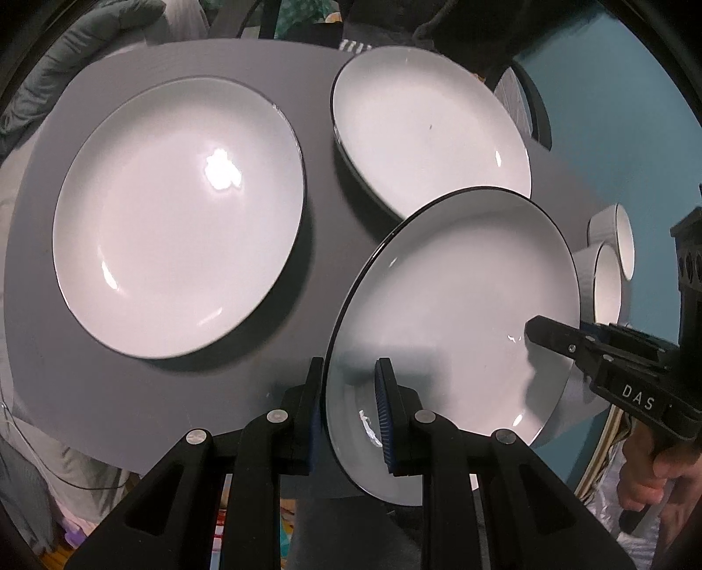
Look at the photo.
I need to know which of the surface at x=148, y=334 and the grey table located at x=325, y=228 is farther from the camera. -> The grey table located at x=325, y=228
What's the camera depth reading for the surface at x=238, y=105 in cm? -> Roughly 12.0 centimetres
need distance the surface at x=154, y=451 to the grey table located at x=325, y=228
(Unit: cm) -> Roughly 20.1 centimetres
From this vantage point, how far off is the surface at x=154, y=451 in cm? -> Roughly 13.2 centimetres
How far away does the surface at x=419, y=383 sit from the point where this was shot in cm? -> Roughly 13.6 centimetres
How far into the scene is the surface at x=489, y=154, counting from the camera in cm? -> Roughly 18.9 centimetres
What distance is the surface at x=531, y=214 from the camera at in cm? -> Roughly 12.0 centimetres
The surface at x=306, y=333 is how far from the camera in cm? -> Roughly 16.2 centimetres
